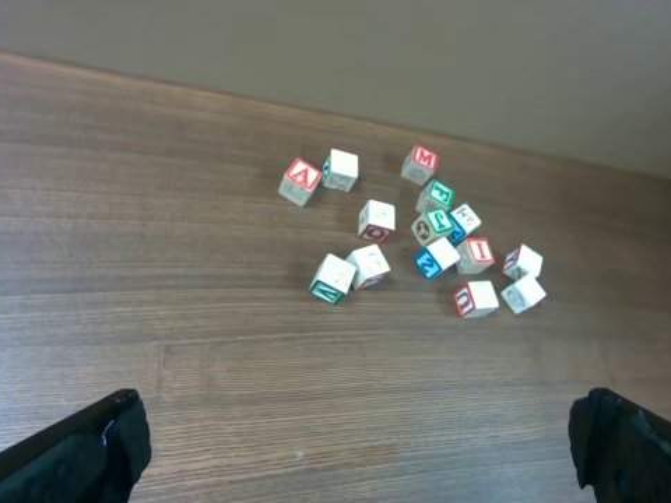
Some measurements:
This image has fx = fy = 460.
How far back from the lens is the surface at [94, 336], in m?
Approx. 0.351 meters

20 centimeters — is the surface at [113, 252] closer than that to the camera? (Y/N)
N

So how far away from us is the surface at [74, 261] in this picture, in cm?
Approx. 37.3 centimeters

